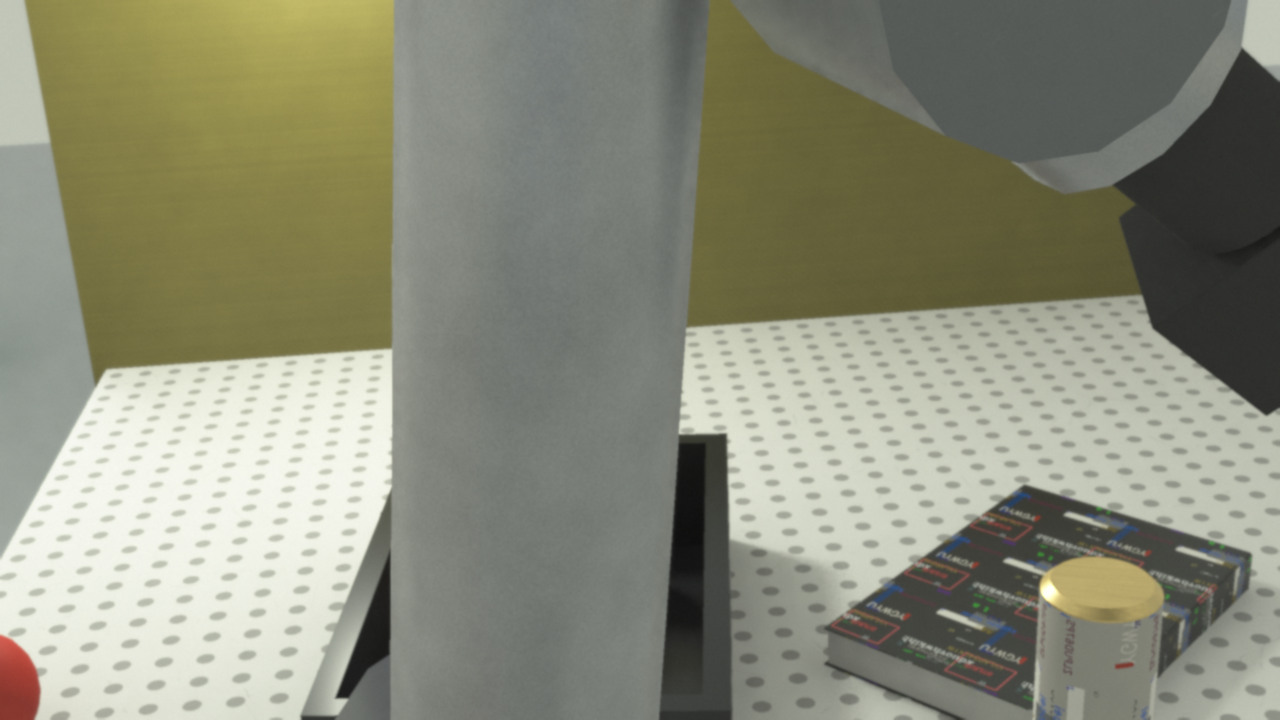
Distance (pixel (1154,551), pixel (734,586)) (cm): 24.9
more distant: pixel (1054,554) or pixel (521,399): pixel (1054,554)
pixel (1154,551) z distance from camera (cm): 97.9
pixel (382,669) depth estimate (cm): 50.6
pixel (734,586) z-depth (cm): 101.0
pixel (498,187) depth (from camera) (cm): 37.8
